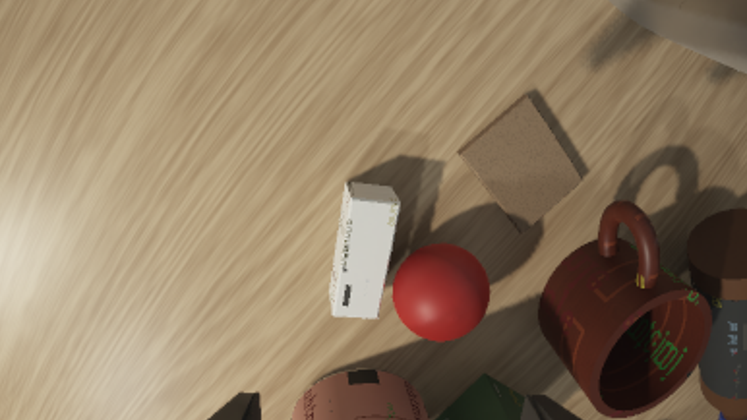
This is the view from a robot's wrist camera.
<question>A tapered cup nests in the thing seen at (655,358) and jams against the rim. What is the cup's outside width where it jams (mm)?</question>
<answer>64</answer>
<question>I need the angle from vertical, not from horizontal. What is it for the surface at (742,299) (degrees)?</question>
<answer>50</answer>
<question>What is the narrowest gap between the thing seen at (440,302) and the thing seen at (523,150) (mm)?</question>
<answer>26</answer>
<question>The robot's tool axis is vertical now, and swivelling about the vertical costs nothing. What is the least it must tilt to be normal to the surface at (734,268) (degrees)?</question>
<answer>90</answer>
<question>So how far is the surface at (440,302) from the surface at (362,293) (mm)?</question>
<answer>34</answer>
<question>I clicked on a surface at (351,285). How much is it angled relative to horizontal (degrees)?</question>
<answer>0</answer>
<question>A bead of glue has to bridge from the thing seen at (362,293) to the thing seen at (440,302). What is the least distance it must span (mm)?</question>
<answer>4</answer>
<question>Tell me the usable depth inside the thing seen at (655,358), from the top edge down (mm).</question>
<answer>58</answer>
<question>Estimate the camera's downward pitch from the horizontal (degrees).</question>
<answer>68</answer>
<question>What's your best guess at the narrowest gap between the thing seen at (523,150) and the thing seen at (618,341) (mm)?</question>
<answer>17</answer>
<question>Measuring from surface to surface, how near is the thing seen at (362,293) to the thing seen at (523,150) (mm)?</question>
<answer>32</answer>
